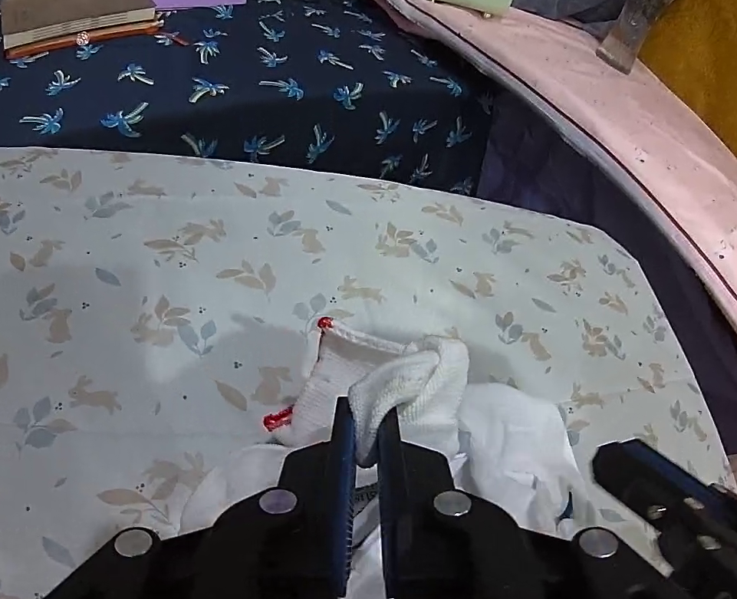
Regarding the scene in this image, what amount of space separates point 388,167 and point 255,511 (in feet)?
2.17

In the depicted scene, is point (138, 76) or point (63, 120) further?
point (138, 76)

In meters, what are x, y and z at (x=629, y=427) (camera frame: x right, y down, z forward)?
(0.176, 0.088, 0.277)

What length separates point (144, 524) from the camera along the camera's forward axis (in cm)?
17.0

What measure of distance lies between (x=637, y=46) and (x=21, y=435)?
1.23m

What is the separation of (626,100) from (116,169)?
0.81 meters

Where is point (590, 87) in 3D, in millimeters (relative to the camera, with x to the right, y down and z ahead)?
(365, -344, 655)

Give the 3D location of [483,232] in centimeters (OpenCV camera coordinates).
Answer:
(9.0, -5.3, 36.0)

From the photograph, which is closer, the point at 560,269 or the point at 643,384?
the point at 643,384

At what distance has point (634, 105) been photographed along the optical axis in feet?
2.29

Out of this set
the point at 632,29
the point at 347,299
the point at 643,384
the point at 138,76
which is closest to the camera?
the point at 347,299

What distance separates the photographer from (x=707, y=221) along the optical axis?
435mm

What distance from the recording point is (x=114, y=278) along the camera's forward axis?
0.797ft

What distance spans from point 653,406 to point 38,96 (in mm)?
622

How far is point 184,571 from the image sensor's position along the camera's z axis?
0.06 metres

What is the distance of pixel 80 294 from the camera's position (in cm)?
23.0

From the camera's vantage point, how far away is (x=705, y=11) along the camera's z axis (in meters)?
0.74

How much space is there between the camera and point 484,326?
0.30 meters

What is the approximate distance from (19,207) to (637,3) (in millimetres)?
1179

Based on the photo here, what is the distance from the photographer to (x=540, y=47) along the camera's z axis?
715 millimetres

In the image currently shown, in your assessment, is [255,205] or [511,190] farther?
[511,190]

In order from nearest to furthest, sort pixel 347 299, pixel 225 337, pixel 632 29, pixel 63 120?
pixel 225 337 < pixel 347 299 < pixel 63 120 < pixel 632 29

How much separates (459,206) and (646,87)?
881 mm
